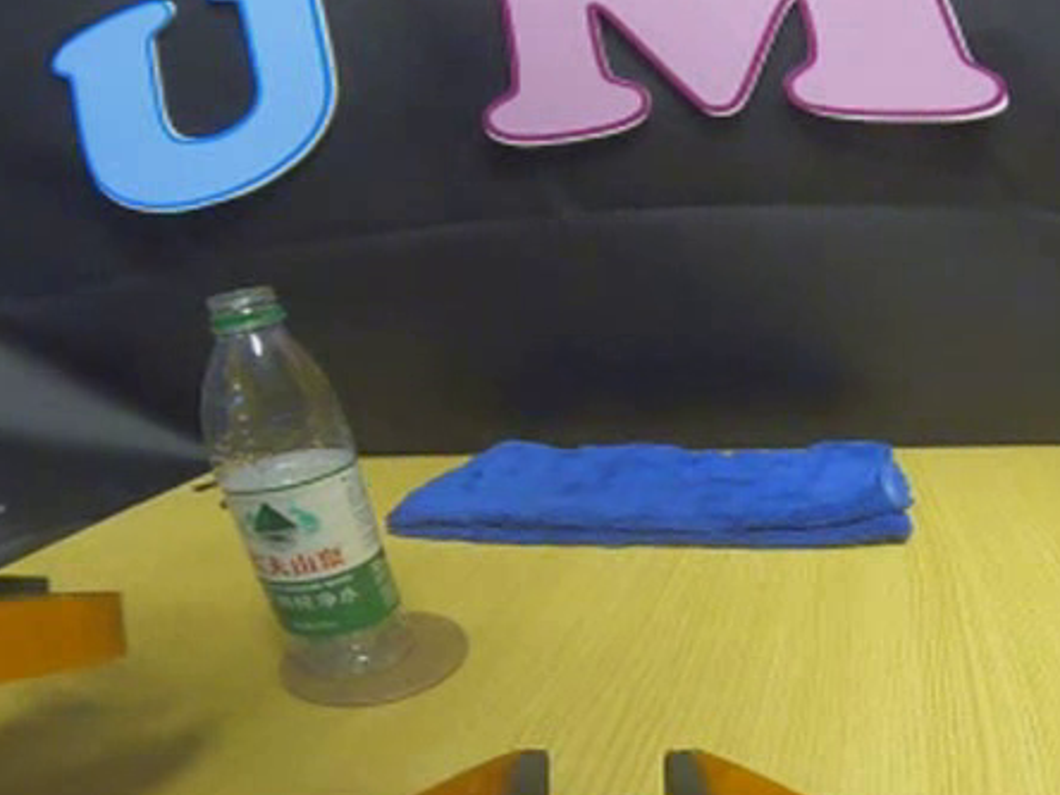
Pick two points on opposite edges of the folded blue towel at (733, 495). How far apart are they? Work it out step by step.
Actual span ≈ 37.2 cm
Edge pixels: (407, 495), (910, 495)
Span in pixels = 910 - 407 = 503 px
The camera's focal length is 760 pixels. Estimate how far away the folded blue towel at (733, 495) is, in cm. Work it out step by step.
Depth = focal length * actual span / span in pixels = 760 * 37.2 / 503 = 56.2 cm
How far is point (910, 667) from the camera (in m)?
0.330
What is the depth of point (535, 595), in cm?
44.6
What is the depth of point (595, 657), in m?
0.374
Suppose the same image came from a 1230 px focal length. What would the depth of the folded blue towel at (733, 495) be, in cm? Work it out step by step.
Depth = focal length * actual span / span in pixels = 1230 * 37.2 / 503 = 91.0 cm
